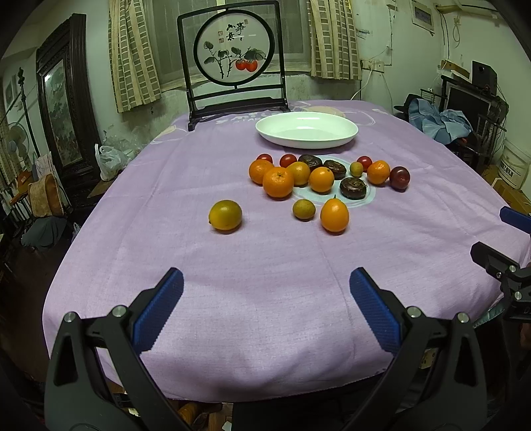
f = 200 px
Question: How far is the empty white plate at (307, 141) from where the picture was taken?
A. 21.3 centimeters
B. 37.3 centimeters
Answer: B

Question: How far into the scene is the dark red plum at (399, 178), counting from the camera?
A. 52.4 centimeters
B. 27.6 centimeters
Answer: B

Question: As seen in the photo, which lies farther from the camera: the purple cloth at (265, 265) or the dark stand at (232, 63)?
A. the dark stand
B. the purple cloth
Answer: A

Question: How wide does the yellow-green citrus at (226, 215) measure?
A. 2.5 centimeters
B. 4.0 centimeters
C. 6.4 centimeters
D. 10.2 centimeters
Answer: B

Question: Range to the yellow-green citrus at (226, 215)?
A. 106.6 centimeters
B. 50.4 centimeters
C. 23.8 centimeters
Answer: C

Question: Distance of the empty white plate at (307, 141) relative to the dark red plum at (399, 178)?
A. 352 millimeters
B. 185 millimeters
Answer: B

